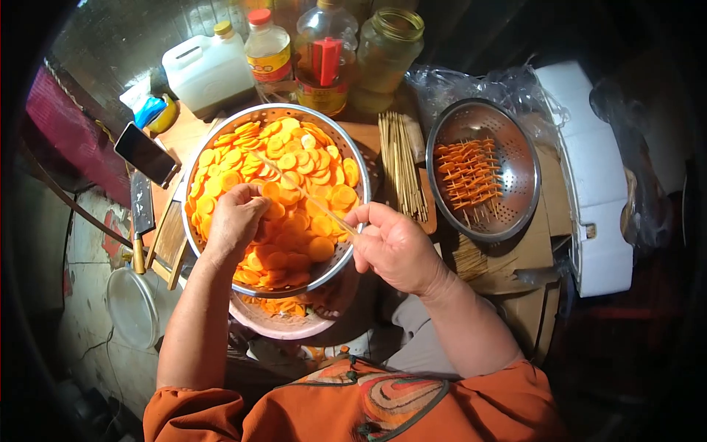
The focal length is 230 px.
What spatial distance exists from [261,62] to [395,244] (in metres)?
0.33

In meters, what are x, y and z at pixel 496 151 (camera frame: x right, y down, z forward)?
(0.429, -0.185, 0.582)

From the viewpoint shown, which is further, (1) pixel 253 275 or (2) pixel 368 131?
(2) pixel 368 131

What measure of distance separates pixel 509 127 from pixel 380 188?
1.442 ft

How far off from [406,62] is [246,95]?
0.35m

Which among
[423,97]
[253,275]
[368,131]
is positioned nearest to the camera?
[253,275]

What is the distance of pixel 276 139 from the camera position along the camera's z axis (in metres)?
0.37

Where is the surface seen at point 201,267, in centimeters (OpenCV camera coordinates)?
(-18.0, 6.4, 21.4)

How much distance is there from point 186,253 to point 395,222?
0.42 metres

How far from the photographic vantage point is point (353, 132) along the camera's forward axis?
48.8cm

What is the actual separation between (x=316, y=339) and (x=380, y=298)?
0.26 meters

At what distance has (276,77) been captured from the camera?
0.33 meters

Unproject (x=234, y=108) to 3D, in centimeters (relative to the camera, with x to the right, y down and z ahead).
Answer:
(-28.5, -24.1, 43.4)

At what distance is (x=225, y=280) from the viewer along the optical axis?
0.767ft

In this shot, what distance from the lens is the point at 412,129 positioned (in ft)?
1.58

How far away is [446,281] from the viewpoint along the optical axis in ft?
0.71

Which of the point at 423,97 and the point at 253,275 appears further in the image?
the point at 423,97

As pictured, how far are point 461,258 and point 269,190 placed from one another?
60.5 cm

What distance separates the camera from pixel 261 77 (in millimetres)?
321

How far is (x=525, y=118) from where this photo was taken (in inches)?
17.80

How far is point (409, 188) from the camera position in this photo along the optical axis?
475 millimetres

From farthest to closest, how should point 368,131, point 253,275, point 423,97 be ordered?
1. point 423,97
2. point 368,131
3. point 253,275
